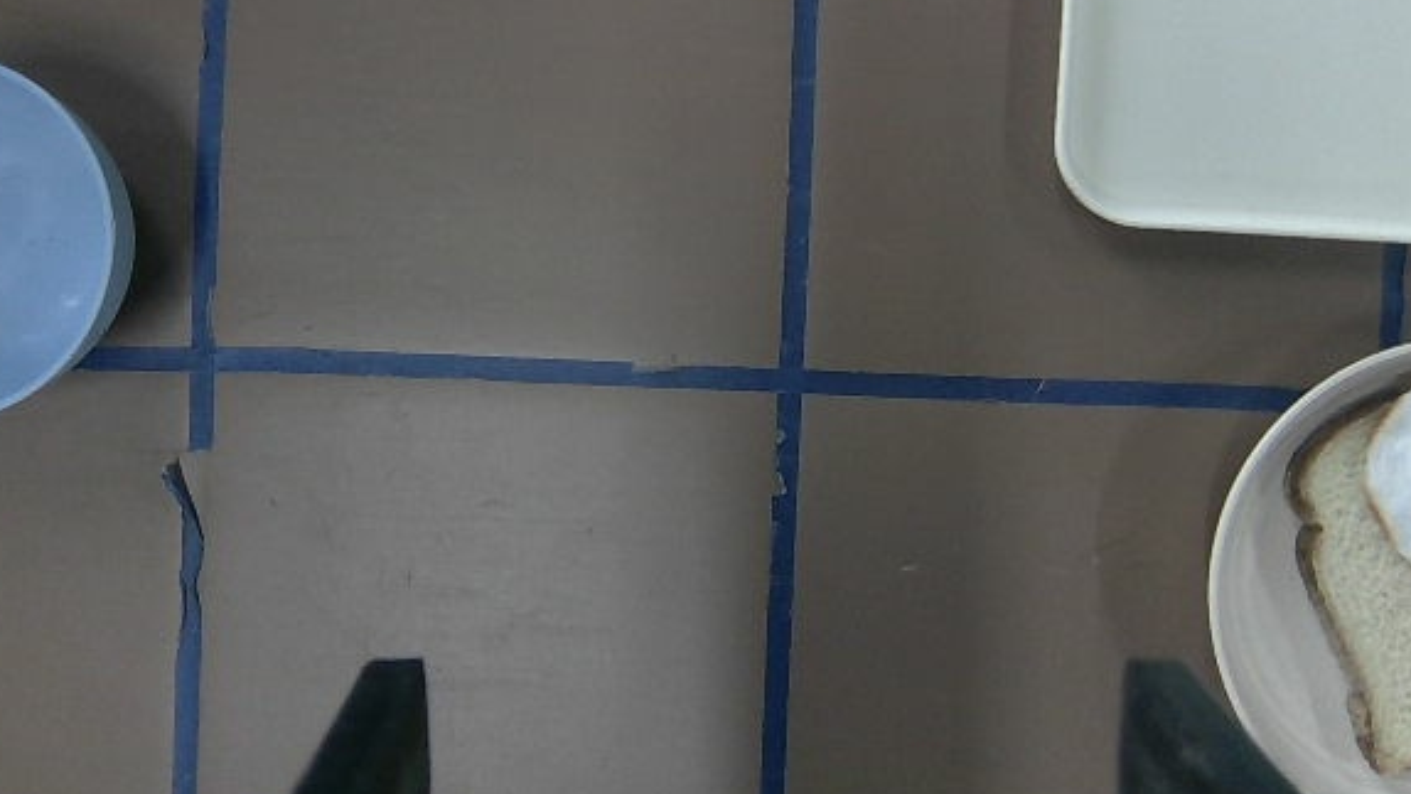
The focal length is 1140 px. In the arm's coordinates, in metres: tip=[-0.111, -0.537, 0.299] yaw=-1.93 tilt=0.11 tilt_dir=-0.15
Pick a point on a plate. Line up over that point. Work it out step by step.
Plate: pixel (1259, 620)
Spot straight below the gripper: (727, 422)
Offset right in the picture ~ 0.213 m
Offset up in the picture ~ -0.080 m
Picture right, in the arm's axes = (cos(yaw), sin(yaw)) = (cos(-1.93), sin(-1.93)) = (-0.352, -0.936)
Picture up, in the arm's axes = (-sin(yaw), cos(yaw)) = (0.936, -0.352)
Move = offset right * picture right + offset up * picture up = 0.213 * (-0.352, -0.936) + (-0.080) * (0.936, -0.352) = (-0.150, -0.171) m
New position = tip + move = (-0.111, -0.537) + (-0.150, -0.171) = (-0.261, -0.708) m
Distance to move = sqrt((-0.150)**2 + (-0.171)**2) = 0.227 m
Lined up to begin with (within 0.02 m)? 0.227 >= 0.02, so no
